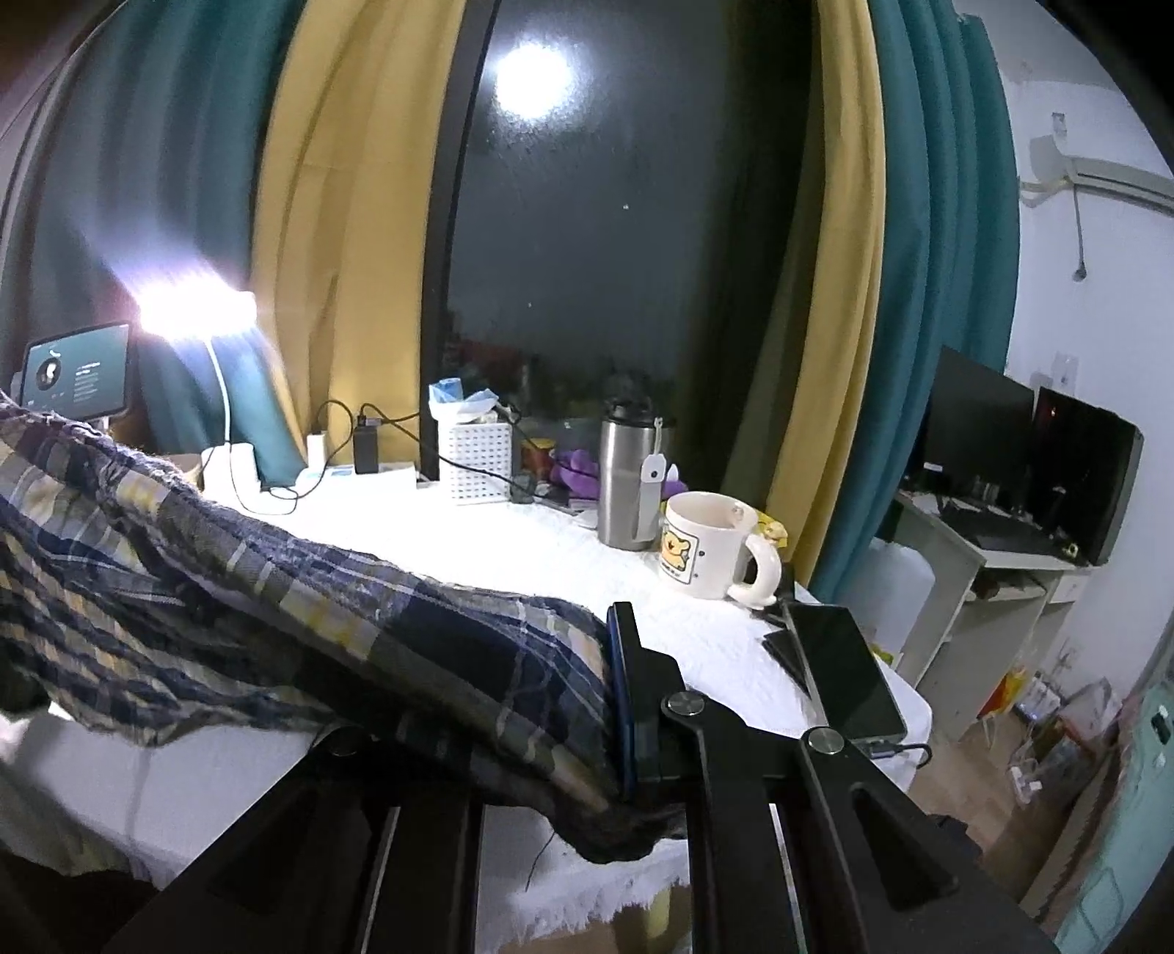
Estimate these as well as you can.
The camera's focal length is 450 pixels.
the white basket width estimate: 10 cm
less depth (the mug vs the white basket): the mug
